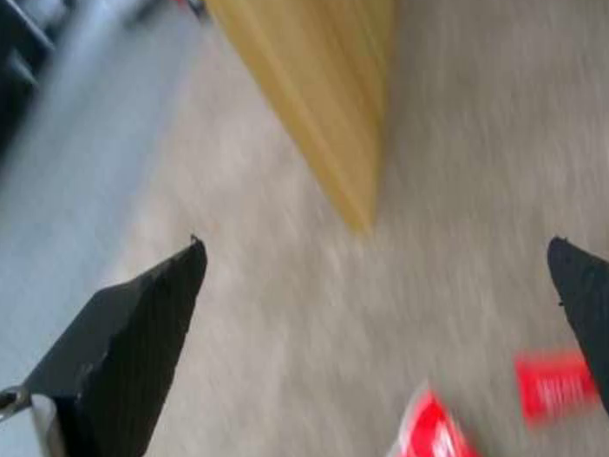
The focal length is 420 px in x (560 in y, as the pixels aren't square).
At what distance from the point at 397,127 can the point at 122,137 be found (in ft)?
2.348

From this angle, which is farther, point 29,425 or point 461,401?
point 461,401

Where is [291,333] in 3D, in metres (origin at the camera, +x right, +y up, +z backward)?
(-0.015, -0.099, -0.529)

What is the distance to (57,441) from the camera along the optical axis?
0.235 feet

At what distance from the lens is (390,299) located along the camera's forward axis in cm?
47.5

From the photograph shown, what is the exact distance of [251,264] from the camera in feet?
2.034

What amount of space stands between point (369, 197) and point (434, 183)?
0.085 m

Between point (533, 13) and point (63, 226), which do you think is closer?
point (533, 13)

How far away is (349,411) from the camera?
444 millimetres

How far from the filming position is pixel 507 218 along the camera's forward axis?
437mm

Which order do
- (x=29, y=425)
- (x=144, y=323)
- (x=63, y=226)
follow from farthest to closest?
(x=63, y=226), (x=144, y=323), (x=29, y=425)

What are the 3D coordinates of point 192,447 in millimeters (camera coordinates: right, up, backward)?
(-138, -204, -526)

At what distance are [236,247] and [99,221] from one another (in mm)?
419

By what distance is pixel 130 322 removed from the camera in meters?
0.089

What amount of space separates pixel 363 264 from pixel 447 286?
4.27 inches

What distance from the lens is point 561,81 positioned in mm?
471

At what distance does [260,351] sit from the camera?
0.542 metres

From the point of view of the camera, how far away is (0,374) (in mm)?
883

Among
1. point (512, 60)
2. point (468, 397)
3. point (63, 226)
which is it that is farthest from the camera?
point (63, 226)

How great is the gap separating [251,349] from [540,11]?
0.503 metres

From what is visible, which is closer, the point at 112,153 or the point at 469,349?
the point at 469,349

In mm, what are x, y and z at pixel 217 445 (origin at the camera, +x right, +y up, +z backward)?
(-103, -196, -506)

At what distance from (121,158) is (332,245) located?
638mm
